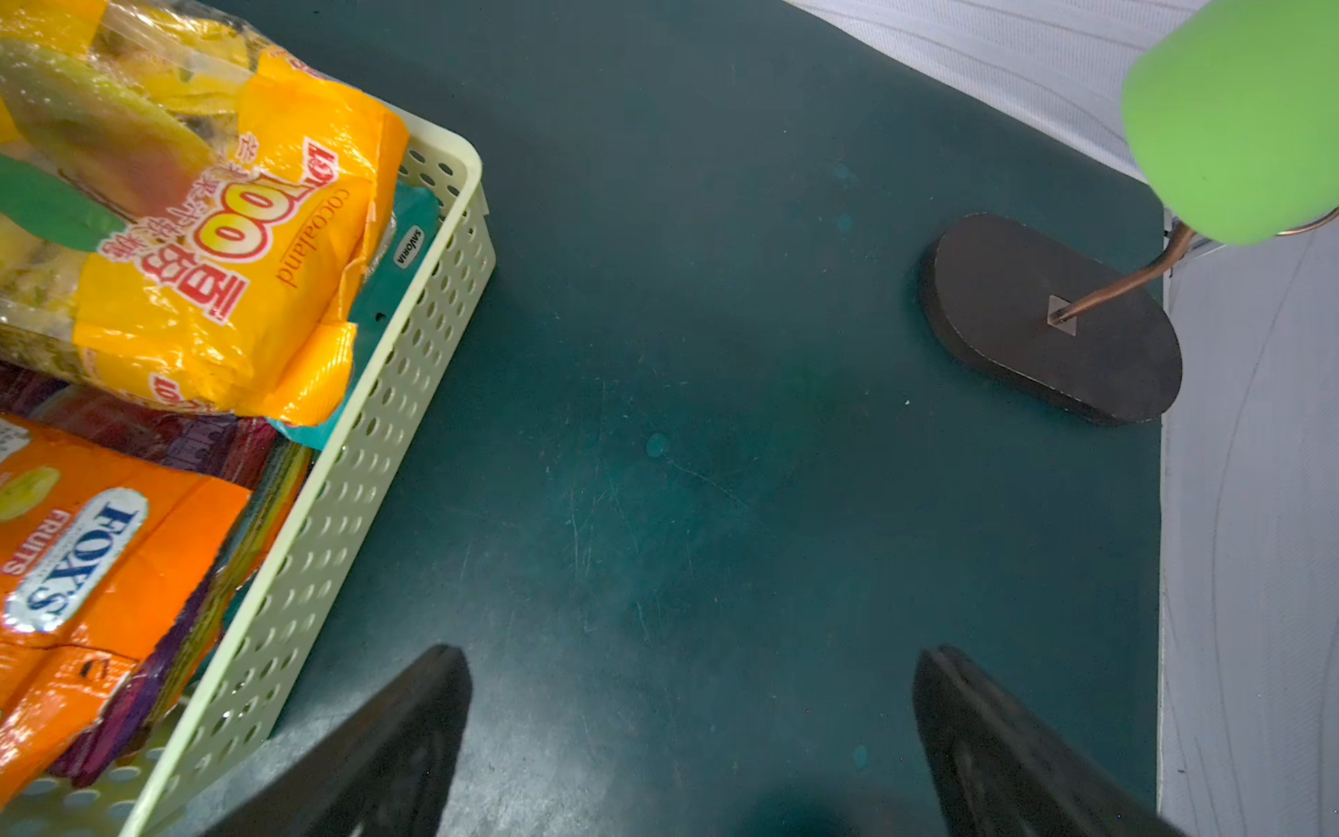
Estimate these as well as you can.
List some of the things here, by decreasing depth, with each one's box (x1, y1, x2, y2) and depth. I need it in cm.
teal snack package: [271, 183, 439, 450], 24.9 cm
light green plastic basket: [0, 110, 496, 837], 19.2 cm

